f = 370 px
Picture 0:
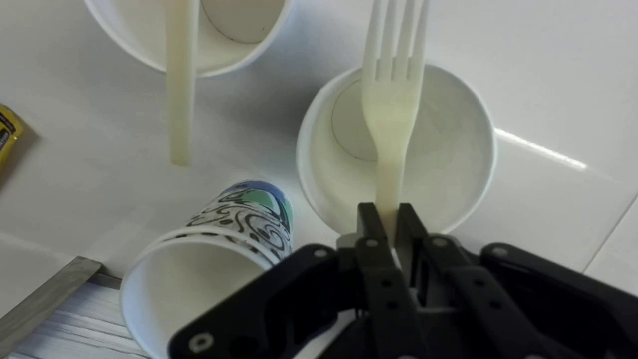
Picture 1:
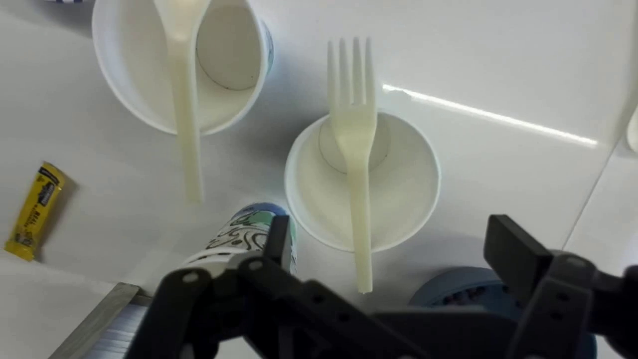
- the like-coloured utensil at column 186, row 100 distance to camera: 185 mm.
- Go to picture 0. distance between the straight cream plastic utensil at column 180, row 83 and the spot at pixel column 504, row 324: 138 mm.
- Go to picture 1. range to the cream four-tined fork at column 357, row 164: 188 mm.
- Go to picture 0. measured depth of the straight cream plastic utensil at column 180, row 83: 147 mm.
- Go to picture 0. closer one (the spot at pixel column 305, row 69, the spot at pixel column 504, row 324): The spot at pixel column 504, row 324.
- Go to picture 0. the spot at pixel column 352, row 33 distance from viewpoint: 251 mm.
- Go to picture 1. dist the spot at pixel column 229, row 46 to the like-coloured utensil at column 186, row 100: 116 mm.
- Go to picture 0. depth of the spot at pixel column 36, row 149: 288 mm.
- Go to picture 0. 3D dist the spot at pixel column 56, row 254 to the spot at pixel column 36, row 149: 95 mm.
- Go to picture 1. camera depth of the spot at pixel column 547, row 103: 294 mm.
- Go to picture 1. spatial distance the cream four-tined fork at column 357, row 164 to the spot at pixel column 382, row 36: 145 mm.
